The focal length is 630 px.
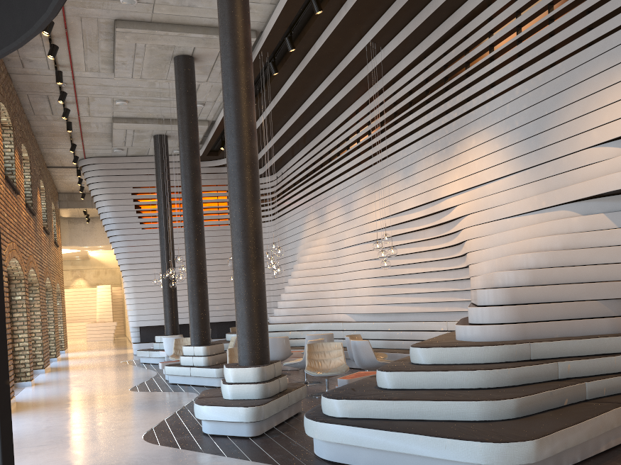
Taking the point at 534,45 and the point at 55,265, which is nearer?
the point at 534,45

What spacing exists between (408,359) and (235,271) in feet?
7.26

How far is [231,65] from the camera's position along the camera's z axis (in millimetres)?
7427

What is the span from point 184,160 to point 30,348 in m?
5.16

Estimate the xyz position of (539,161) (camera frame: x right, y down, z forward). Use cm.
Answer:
(272, -83, 760)

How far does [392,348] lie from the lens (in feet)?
39.5

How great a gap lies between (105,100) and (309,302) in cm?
644

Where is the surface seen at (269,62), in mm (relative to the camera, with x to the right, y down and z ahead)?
(-798, -3276, 12579)

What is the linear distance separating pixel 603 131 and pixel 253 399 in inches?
184

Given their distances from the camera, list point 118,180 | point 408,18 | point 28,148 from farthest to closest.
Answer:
point 118,180, point 28,148, point 408,18

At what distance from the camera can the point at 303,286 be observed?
14.8m

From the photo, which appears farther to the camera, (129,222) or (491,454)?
(129,222)

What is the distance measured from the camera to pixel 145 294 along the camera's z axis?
19525 millimetres

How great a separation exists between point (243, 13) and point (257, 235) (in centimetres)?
256

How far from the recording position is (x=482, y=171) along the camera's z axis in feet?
28.6

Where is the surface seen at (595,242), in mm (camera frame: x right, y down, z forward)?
(2969, 105, 6575)

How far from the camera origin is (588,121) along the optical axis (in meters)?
6.85

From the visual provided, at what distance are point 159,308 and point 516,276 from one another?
48.5ft

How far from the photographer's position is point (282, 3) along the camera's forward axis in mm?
10114

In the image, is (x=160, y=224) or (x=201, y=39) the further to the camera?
(x=160, y=224)

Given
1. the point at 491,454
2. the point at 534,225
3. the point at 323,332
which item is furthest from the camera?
the point at 323,332

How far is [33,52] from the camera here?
38.1 feet

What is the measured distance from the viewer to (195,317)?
1126 cm
